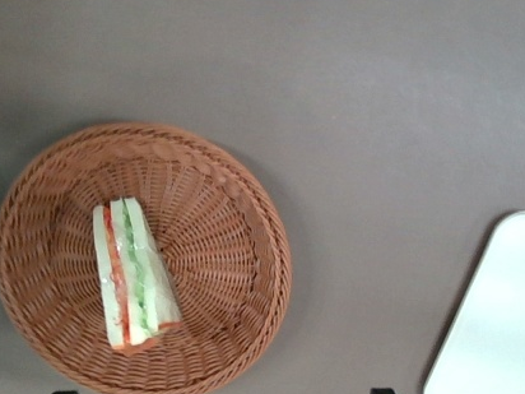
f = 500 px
**Question:** Would you mind estimating how wide the sandwich at (134, 277) is? Tell me briefly.
**Answer:** About 6.1 cm, judging by the image.

**Question:** Compare the depth of the basket at (236, 342) and the sandwich at (134, 277). Which is farther? Tell me briefly.
**Answer:** My answer is the basket.

